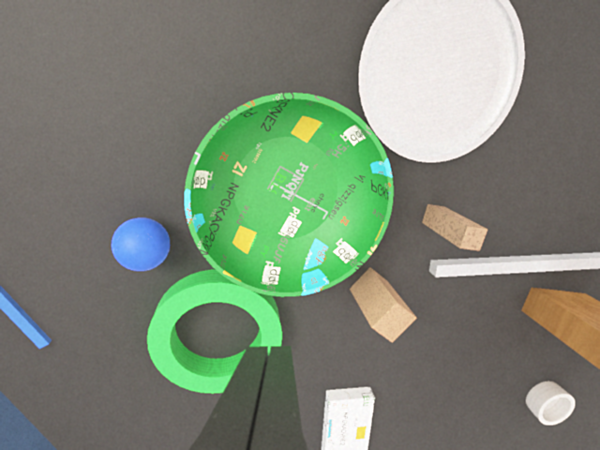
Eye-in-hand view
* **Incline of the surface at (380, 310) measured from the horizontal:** 89 deg
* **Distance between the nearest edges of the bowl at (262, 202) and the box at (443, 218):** 0.053 meters
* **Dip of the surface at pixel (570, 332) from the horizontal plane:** 90 deg
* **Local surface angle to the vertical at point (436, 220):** 0 deg
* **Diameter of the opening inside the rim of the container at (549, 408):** 0.035 meters
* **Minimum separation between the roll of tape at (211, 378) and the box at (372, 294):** 0.069 meters
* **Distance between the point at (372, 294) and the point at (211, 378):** 0.159 meters
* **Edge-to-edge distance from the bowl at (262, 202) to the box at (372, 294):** 0.034 meters
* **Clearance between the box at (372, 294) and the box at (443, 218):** 0.061 meters
